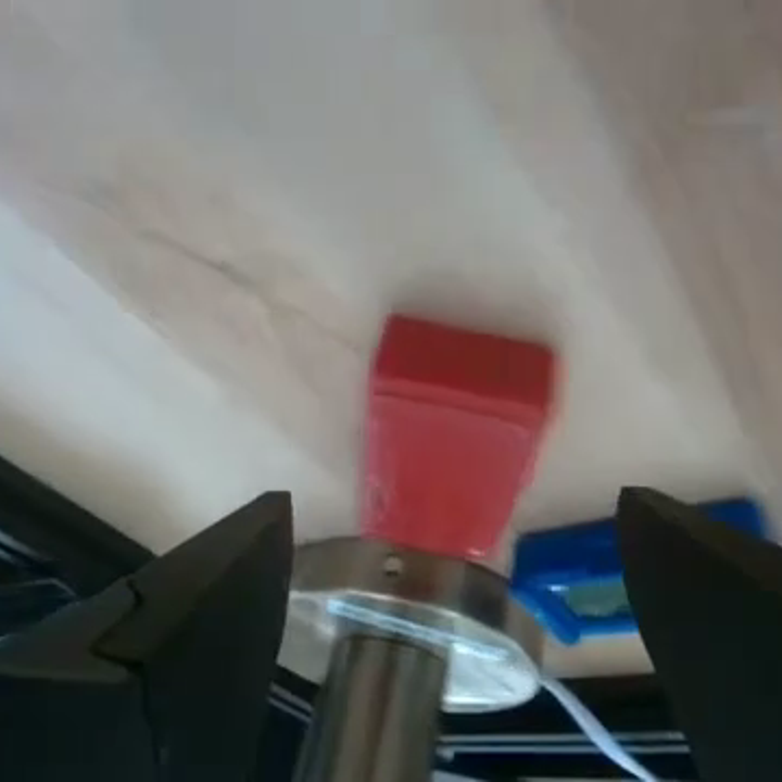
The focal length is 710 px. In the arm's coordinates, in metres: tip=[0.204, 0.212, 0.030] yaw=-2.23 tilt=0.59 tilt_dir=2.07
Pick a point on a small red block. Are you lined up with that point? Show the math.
Small red block: at (455, 444)
Where the gripper would land: (510, 335)
Error right in the picture ~ -0.007 m
Error up in the picture ~ -0.021 m
Picture right, in the arm's axes = (cos(yaw), sin(yaw)) = (cos(-2.23), sin(-2.23)) = (-0.612, -0.790)
Picture up, in the arm's axes = (-sin(yaw), cos(yaw)) = (0.790, -0.612)
Move = error right * picture right + error up * picture up = -0.007 * (-0.612, -0.790) + (-0.021) * (0.790, -0.612) = (-0.012, 0.018) m
New position = tip + move = (0.204, 0.212) + (-0.012, 0.018) = (0.192, 0.230) m
Distance to move = sqrt((-0.012)**2 + 0.018**2) = 0.022 m
Lined up (within 0.02 m)? 0.022 >= 0.02, so no
